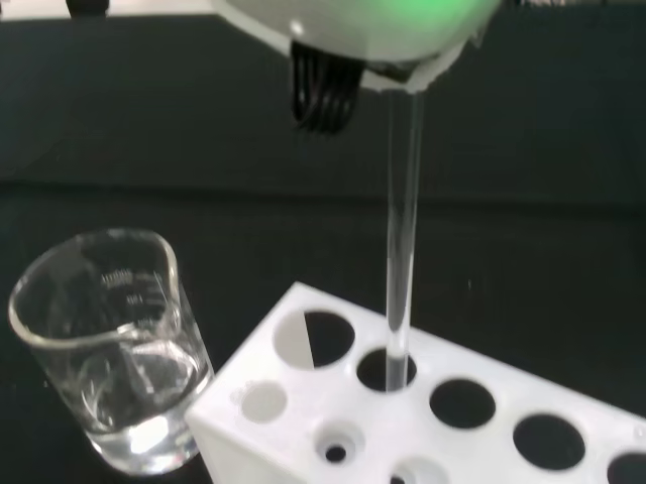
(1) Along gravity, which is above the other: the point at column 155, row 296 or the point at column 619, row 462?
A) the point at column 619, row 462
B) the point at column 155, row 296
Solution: A
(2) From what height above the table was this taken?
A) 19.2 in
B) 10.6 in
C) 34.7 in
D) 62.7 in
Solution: B
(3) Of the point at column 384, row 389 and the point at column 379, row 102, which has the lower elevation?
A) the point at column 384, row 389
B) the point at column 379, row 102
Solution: B
